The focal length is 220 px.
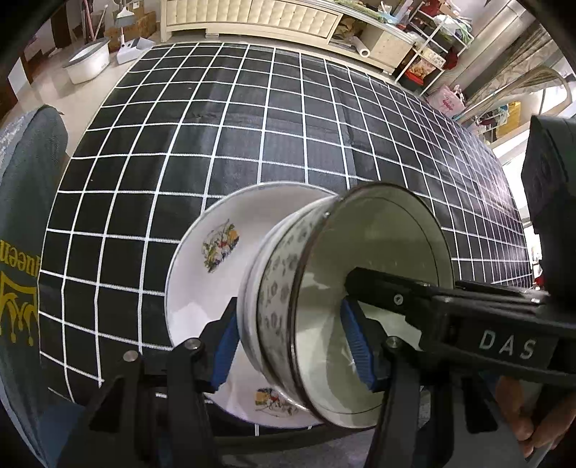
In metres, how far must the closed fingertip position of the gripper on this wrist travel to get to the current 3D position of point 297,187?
0.08

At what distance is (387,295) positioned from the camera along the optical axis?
0.307 feet

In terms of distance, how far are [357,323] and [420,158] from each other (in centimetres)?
34.2

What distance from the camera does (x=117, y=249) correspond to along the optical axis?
15.7 centimetres

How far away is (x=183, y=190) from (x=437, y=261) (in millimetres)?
215

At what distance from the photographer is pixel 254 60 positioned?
277 mm

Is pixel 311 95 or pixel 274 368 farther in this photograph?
pixel 311 95

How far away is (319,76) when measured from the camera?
30.4 centimetres

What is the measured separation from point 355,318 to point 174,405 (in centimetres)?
8.0

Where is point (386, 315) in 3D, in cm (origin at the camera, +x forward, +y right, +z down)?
(12.5, 6.0, 4.7)

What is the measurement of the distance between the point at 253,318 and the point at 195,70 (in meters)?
0.36

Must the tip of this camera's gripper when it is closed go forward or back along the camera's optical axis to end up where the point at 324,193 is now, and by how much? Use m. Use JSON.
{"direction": "forward", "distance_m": 0.040}

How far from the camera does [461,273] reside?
0.27 meters

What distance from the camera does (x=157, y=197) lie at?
7.11 inches

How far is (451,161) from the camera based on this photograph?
353 millimetres

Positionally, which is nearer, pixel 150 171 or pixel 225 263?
pixel 225 263

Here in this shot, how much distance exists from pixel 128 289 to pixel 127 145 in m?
0.16

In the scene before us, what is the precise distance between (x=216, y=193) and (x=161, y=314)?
0.399 ft

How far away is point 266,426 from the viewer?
0.353ft

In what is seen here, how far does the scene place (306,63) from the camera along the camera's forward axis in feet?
1.02

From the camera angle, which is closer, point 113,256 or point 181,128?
point 113,256

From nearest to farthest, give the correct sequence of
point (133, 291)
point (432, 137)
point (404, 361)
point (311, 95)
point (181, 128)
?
point (404, 361)
point (133, 291)
point (181, 128)
point (311, 95)
point (432, 137)

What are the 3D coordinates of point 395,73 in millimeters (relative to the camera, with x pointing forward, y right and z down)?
(1236, 838, -1349)

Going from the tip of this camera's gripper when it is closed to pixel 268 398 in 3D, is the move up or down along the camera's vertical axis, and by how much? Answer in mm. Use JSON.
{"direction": "down", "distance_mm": 77}

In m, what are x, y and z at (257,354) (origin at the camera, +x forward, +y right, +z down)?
(0.080, -0.013, 0.045)

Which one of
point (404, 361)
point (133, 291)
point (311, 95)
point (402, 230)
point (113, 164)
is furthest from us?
point (311, 95)

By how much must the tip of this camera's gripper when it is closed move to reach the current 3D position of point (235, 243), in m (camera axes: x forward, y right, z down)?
(0.033, -0.042, -0.033)
